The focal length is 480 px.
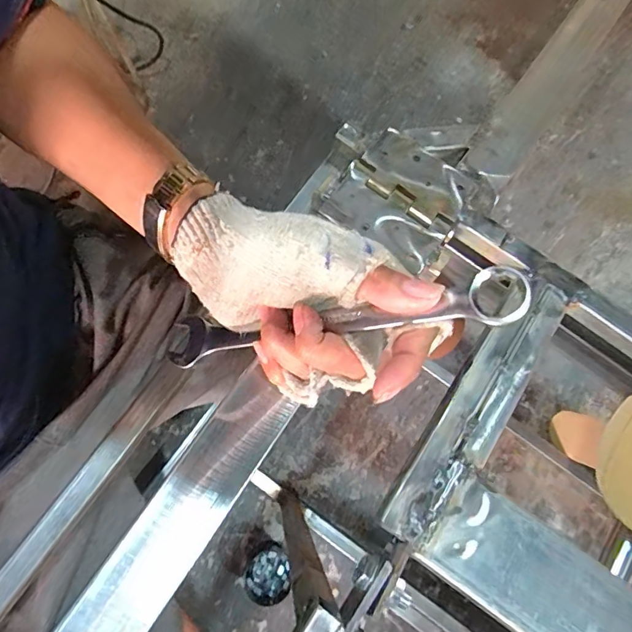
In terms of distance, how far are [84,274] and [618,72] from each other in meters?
0.94

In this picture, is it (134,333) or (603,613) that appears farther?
(134,333)

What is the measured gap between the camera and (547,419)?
710mm

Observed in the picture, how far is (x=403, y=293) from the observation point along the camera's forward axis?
217 millimetres

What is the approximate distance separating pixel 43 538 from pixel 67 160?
0.25 m

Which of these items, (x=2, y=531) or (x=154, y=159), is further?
(x=2, y=531)

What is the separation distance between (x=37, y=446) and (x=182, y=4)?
2.579 ft

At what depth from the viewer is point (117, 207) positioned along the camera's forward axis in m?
0.31

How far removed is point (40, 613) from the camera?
410mm

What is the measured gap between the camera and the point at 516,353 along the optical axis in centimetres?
32.0

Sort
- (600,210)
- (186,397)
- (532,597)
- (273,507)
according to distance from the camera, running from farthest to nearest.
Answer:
(600,210) → (273,507) → (186,397) → (532,597)

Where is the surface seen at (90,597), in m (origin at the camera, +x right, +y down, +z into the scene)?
(-0.115, 0.143, 0.243)

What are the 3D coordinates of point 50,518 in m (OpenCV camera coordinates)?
(-0.177, 0.135, 0.319)

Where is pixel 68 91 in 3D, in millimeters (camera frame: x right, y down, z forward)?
(-160, -145, 309)

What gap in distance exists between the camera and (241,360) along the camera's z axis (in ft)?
1.42

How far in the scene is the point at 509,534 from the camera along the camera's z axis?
283mm

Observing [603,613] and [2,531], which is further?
[2,531]

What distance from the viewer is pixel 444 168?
0.35m

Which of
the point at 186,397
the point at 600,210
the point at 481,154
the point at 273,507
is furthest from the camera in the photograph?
the point at 600,210

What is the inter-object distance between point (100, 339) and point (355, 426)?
416 mm

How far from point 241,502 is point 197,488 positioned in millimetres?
438

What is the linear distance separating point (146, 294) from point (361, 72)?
0.63m

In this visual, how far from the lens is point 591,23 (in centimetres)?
42.7
